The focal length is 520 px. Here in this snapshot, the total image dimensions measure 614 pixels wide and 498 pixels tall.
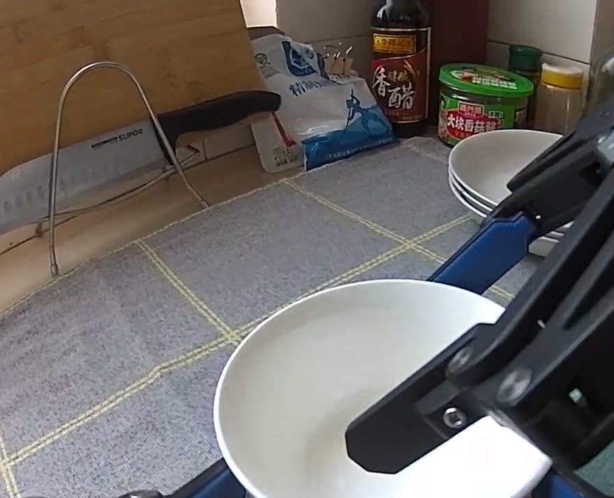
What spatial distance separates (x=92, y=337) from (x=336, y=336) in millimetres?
190

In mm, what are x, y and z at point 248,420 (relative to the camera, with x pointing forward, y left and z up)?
(163, 20, -56)

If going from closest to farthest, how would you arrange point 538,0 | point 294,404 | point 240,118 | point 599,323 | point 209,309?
point 599,323 → point 294,404 → point 209,309 → point 240,118 → point 538,0

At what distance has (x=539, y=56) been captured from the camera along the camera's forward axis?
1.772 feet

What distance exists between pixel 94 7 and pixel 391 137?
32.8cm

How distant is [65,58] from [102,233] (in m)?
0.160

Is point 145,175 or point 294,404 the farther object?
point 145,175

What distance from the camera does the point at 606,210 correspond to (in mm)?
92

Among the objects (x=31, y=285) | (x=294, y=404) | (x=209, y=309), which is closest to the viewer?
(x=294, y=404)

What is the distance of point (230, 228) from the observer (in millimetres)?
417

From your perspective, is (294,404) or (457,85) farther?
(457,85)

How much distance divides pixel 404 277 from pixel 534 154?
0.665 ft

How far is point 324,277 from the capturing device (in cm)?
34.5

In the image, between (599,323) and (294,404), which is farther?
(294,404)

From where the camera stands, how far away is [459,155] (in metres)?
0.397

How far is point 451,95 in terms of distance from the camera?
1.689ft

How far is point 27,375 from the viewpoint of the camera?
28.8cm

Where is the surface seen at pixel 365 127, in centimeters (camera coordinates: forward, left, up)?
(51.8, -5.6, 12.5)

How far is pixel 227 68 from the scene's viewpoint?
475 millimetres

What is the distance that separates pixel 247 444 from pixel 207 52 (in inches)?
15.84

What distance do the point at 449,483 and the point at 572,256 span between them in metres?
0.098

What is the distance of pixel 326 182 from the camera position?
477 mm

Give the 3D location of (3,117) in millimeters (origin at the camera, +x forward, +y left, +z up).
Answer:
(353, 244, 115)
